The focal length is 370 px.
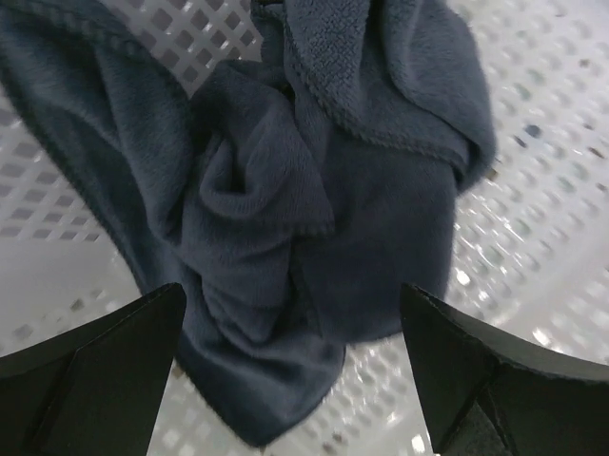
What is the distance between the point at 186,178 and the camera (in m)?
0.156

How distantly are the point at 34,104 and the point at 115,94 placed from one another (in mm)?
30

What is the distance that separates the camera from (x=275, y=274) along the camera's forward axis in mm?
168

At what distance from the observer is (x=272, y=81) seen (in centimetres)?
14.8

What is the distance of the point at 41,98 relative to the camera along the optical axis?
12.8 cm

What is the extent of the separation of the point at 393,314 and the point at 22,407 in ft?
0.440

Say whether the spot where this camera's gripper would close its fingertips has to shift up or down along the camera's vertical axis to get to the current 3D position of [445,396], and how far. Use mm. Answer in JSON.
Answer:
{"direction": "down", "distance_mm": 20}

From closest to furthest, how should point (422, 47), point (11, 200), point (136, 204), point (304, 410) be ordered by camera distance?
1. point (422, 47)
2. point (11, 200)
3. point (136, 204)
4. point (304, 410)

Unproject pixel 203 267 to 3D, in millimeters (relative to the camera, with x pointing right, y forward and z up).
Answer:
(-48, 166, -16)

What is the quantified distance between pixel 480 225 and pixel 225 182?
131 mm

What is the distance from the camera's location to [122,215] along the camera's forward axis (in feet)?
0.598

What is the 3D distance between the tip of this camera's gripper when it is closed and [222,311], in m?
0.049

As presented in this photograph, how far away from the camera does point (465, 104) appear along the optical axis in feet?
0.426

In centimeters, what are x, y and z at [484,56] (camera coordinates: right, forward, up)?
(8.8, 18.5, 8.8)

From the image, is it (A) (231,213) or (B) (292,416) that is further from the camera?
(B) (292,416)

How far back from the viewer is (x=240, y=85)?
0.150 metres

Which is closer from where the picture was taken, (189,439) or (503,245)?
(503,245)

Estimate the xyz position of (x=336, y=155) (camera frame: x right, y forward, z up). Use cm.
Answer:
(1.0, 14.0, 2.9)

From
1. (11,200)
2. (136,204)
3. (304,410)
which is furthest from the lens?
(304,410)

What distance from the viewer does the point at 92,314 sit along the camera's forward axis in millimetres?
235

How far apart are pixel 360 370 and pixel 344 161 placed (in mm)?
125

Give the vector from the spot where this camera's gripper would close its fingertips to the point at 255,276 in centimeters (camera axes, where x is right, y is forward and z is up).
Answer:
(-1.7, 1.8, 0.4)

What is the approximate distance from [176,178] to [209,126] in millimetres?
25

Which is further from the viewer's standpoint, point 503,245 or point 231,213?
point 503,245

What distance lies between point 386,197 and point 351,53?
0.174ft

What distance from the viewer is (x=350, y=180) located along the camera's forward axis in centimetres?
14.3

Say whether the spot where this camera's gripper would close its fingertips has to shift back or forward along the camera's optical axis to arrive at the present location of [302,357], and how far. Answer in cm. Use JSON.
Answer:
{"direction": "forward", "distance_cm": 3.9}
